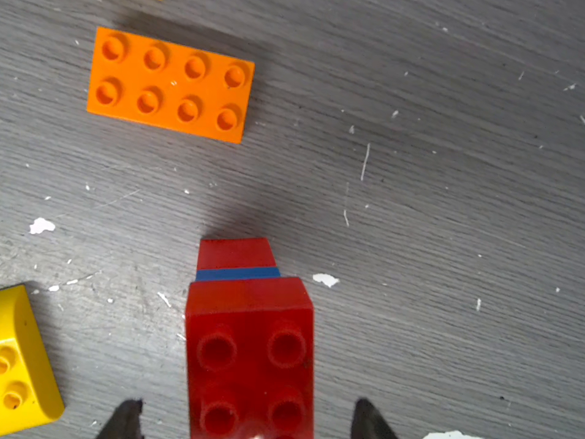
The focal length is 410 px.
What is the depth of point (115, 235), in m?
0.188
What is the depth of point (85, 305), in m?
0.192
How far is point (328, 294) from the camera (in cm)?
19.7
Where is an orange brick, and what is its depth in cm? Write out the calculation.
Location: (162, 84)
Endpoints: (91, 69), (247, 102)
Apparent size = sqrt((247 - 91)**2 + (102 - 69)**2) = 159 px
Real size ~ 6.1 cm
Distance = focal length * real size / apparent size = 410 * 6.1 / 159 = 15.7 cm
